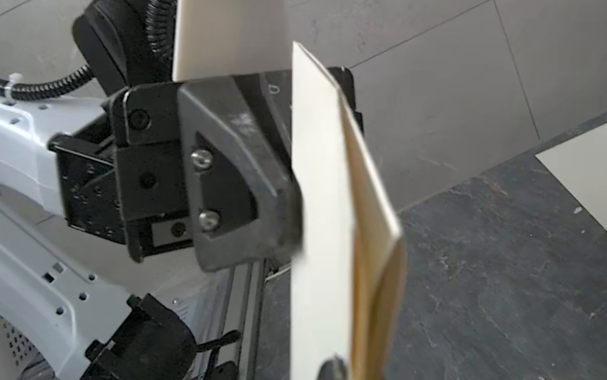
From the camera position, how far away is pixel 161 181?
21.4 centimetres

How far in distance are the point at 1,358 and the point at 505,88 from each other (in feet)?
2.55

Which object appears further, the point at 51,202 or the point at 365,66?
the point at 365,66

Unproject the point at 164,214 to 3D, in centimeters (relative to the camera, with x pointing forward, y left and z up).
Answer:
(22.0, 5.5, -0.7)

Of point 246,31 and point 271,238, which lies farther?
point 246,31

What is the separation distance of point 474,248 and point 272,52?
1.391 ft

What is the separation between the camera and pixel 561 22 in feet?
2.22

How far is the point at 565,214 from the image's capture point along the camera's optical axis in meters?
0.53

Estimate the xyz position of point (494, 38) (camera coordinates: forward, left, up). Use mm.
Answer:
(686, -270, 200)

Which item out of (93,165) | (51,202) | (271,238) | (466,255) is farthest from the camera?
(466,255)

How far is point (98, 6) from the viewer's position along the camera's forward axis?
26.1 centimetres

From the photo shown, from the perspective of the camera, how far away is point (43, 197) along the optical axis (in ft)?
1.13

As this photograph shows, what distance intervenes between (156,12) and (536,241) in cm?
43.6

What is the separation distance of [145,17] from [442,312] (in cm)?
38.5

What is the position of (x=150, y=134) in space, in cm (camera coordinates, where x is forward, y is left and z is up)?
(20.3, 5.7, 2.1)

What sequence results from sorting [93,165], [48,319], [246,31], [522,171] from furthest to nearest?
1. [522,171]
2. [48,319]
3. [93,165]
4. [246,31]

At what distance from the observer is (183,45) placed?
0.20 m

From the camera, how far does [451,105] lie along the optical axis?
2.377ft

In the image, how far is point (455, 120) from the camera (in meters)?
0.73

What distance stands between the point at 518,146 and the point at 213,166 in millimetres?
667

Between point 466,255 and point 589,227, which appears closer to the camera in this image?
point 589,227

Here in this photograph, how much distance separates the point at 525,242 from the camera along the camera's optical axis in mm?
529

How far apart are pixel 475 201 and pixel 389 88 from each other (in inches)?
7.57
